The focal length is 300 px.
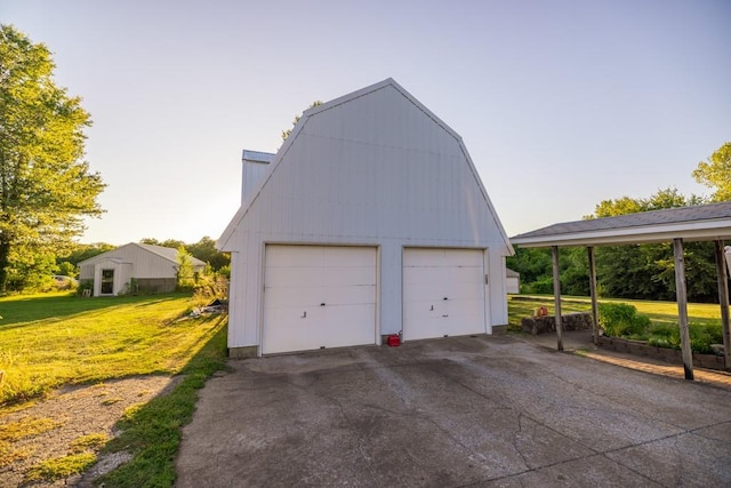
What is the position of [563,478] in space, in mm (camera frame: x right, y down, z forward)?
(1819, 2149, 2709)

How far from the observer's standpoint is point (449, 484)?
263cm

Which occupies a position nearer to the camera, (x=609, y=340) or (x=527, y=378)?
(x=527, y=378)

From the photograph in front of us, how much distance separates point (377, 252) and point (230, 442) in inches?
214

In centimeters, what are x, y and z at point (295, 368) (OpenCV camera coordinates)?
(-144, 255, 604)

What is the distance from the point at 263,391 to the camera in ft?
15.9

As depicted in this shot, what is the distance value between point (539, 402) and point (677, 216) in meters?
4.61

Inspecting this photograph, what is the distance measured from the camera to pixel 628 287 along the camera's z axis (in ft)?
85.6

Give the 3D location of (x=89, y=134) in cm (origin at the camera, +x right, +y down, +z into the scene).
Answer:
(-1920, -763, 2055)

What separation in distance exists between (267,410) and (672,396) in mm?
6292

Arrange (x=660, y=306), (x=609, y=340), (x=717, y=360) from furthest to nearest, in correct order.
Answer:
(x=660, y=306)
(x=609, y=340)
(x=717, y=360)

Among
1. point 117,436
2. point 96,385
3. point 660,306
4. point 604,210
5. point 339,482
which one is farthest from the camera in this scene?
point 604,210

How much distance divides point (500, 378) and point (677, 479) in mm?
2775

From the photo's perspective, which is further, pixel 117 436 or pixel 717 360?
pixel 717 360

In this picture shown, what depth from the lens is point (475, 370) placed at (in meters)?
5.89

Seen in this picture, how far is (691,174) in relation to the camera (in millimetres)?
26016

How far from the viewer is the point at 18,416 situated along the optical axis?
3.90m

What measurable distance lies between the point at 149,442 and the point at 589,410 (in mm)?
5640

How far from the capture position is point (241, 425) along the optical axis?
3.71m

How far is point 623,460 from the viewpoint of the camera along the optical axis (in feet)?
9.87

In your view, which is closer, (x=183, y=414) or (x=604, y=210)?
(x=183, y=414)

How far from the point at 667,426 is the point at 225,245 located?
7.83 meters

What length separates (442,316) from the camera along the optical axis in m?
8.64
